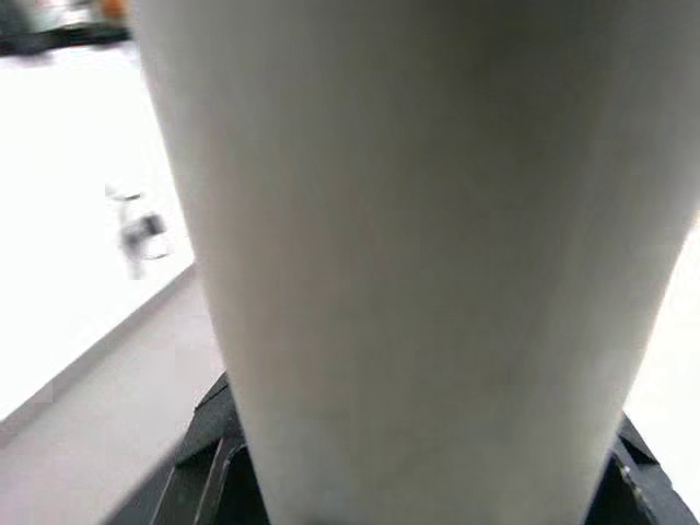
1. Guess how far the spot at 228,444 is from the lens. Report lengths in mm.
63 mm.
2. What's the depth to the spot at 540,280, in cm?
4.4 cm.
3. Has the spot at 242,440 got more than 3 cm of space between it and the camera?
Yes.
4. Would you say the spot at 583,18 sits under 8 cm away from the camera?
Yes.
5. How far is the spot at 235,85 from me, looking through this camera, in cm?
3.9 cm.
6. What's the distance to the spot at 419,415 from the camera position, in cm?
5.2 cm.
